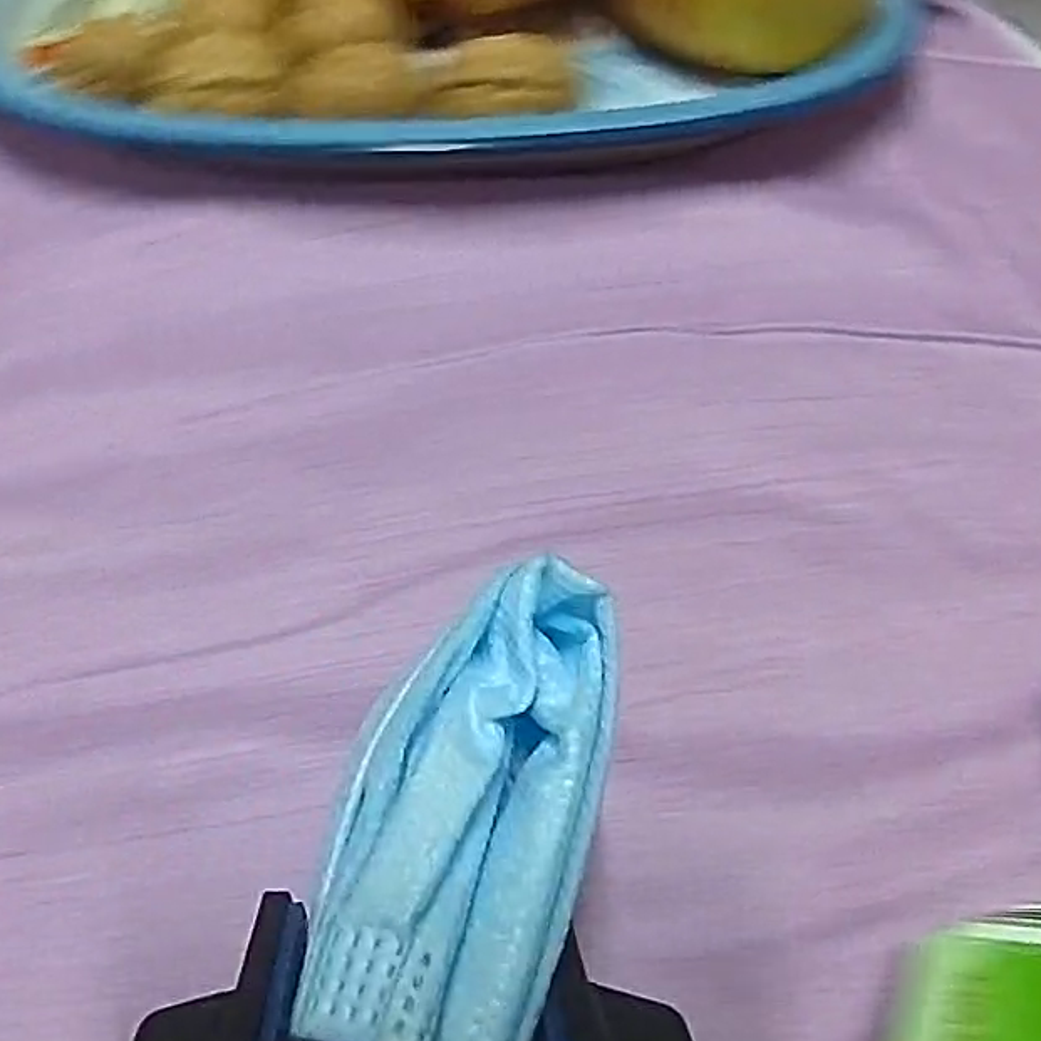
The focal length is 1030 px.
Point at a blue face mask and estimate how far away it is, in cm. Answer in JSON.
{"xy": [473, 793], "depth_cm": 10.2}
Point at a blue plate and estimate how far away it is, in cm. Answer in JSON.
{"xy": [314, 143], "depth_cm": 20.1}
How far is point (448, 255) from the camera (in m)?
0.208
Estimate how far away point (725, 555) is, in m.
0.168
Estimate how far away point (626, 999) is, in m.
0.094
